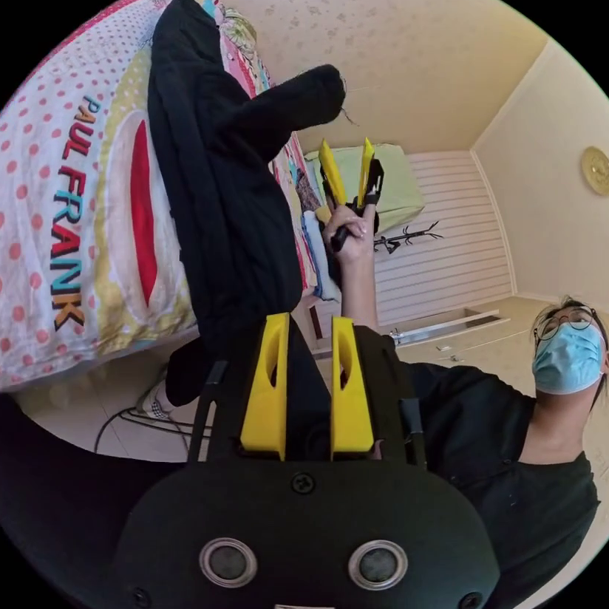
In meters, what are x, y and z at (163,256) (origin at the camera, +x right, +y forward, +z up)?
(-0.110, 0.141, 0.039)

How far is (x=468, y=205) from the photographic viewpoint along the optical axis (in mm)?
1827

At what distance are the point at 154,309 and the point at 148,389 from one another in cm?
64.9

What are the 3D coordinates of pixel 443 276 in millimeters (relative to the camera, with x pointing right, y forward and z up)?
(1585, 2053, 343)

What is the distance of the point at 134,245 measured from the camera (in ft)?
0.362

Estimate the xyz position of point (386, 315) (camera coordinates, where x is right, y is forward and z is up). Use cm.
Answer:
(94.7, 227.2, -12.3)

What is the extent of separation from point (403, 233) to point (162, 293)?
7.629ft

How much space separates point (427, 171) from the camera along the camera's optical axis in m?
1.858

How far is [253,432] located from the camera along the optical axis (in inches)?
2.39

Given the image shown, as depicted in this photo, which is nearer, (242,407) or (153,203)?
(242,407)

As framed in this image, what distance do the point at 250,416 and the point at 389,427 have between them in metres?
0.050

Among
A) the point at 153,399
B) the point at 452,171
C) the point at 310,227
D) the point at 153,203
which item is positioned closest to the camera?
the point at 153,203

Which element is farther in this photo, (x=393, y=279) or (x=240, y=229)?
(x=393, y=279)

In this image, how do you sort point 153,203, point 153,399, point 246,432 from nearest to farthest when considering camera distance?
point 246,432 < point 153,203 < point 153,399

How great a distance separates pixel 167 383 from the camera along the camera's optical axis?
509 mm

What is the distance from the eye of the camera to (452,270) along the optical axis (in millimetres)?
2018

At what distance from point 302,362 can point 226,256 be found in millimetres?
375

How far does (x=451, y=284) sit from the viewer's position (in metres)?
2.050

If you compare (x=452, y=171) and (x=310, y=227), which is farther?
(x=452, y=171)

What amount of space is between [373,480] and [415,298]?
2472 mm

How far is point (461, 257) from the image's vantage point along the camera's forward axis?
196.8 cm

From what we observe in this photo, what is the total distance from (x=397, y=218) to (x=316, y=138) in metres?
1.099

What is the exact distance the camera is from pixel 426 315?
2.169 metres
